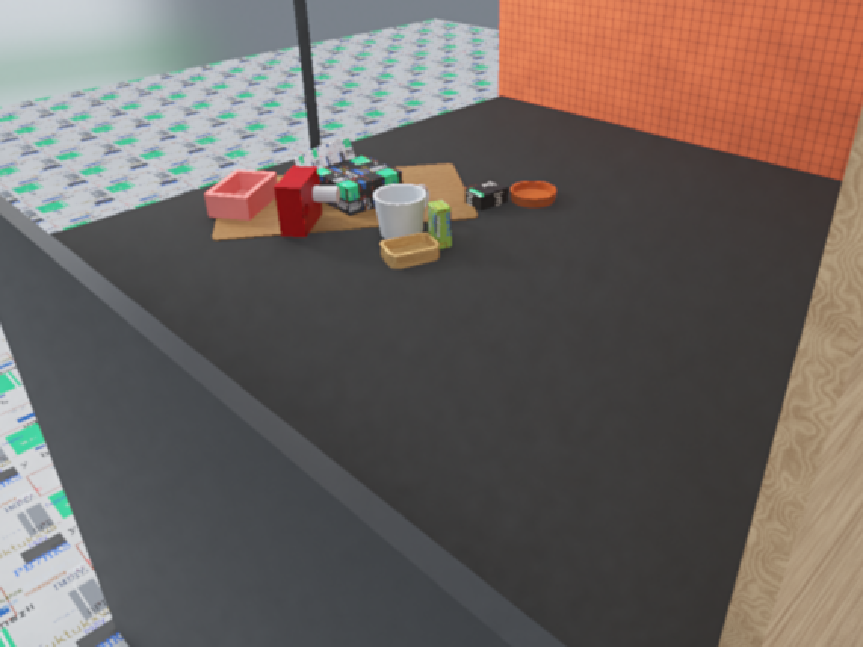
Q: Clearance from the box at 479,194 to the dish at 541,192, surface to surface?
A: 8 millimetres
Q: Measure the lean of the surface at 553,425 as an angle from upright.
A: 90°
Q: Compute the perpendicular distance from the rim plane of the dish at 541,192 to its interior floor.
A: 13 millimetres
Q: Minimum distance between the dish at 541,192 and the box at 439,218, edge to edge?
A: 172 millimetres
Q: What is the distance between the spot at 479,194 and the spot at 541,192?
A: 126 millimetres
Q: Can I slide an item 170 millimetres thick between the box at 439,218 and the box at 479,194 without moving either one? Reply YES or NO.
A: NO
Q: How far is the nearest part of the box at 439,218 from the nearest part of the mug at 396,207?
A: 12 millimetres
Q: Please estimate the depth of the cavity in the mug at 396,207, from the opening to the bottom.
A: 60 millimetres
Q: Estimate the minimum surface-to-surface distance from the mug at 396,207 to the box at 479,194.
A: 74 millimetres
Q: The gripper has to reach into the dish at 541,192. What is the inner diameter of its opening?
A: 70 millimetres
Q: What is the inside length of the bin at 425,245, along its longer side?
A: 69 millimetres
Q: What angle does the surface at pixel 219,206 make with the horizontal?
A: 90°
